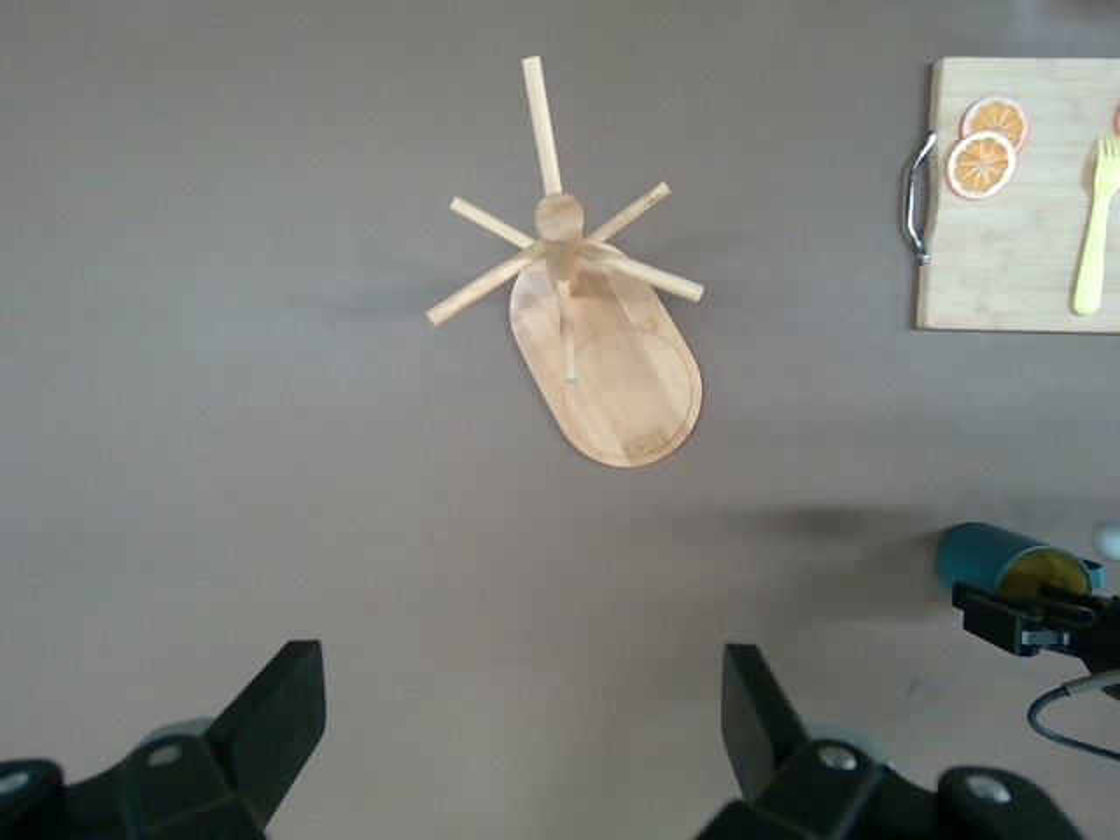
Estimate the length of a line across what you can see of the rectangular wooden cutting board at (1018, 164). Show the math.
Actual size ≈ 23.8 cm
Endpoints: (1018, 58), (1018, 329)
Apparent size = 329 - 58 = 271 px
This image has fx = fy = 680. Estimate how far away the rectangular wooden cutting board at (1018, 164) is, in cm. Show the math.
Distance = focal length * actual size / apparent size = 680 * 23.8 / 271 = 59.7 cm
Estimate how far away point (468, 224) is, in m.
0.624
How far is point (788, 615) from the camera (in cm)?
65.9
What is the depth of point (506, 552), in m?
0.652
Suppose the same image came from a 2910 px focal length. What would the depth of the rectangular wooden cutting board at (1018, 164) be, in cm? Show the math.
Distance = focal length * actual size / apparent size = 2910 * 23.8 / 271 = 255.6 cm
